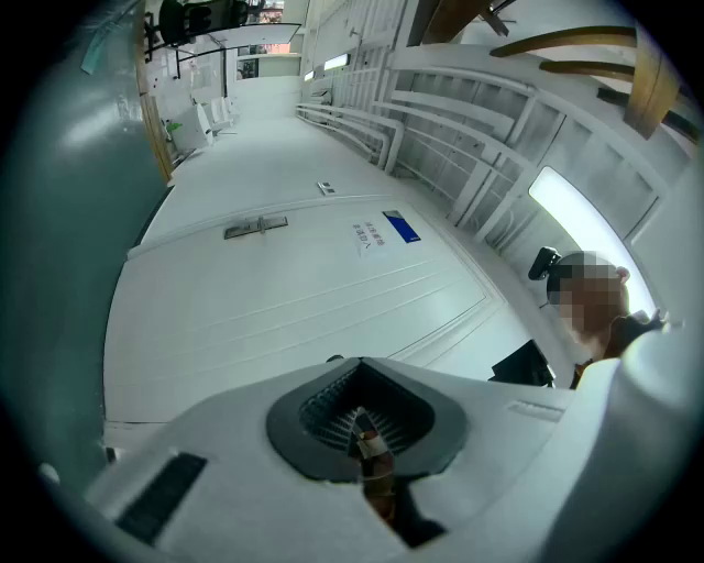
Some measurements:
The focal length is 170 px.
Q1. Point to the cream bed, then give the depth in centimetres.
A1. not found

Q2. Say the depth of pixel x=492, y=236. (Unit: centimetres)
A2. around 114.0 centimetres

Q3. What's the distance to the lock plate at x=254, y=229 from the camera position, in centimetres?
A3. around 77.3 centimetres

Q4. Let me know the depth of pixel x=377, y=220. (Unit: centimetres)
A4. around 98.0 centimetres

